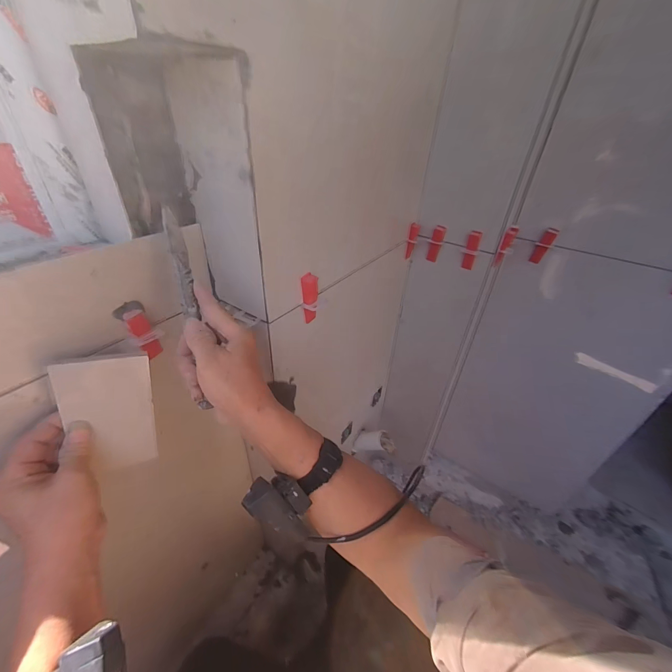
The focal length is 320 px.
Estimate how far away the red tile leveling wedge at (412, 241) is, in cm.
66.8
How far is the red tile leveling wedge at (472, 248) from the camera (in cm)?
62.6
